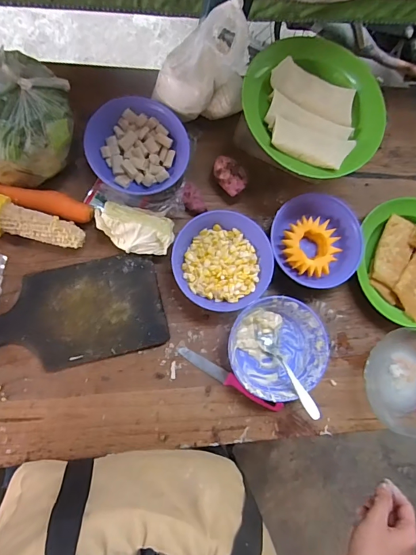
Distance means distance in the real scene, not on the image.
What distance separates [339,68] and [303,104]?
0.265 feet

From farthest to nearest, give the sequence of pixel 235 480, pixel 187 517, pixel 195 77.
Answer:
pixel 195 77 → pixel 235 480 → pixel 187 517

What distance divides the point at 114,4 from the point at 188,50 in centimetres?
55.3

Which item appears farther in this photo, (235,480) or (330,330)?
(330,330)

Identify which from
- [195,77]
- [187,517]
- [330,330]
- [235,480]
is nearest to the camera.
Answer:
[187,517]

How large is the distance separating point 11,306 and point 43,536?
31.1 cm

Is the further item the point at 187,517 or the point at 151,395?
the point at 151,395

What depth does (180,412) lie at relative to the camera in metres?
0.582

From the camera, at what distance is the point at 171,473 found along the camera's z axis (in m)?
0.445

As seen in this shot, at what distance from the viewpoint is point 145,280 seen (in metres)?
0.590

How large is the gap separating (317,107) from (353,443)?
1.403 metres

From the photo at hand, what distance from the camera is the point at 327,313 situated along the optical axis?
2.155 feet

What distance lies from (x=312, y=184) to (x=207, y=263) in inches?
9.91

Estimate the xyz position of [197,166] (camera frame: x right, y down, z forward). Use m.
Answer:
(-0.018, -0.184, 0.658)

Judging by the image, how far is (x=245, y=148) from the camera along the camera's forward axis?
0.676 metres

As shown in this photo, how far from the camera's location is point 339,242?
0.669m

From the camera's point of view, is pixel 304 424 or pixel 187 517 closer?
pixel 187 517

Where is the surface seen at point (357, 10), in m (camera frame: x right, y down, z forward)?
(0.380, -0.677, 1.007)

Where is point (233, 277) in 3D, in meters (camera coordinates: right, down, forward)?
(0.039, 0.000, 0.605)

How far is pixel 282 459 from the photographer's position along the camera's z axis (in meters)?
1.480

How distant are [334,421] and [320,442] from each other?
1018mm

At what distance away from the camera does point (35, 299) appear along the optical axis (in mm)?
567

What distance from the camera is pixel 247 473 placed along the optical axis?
145.8 cm
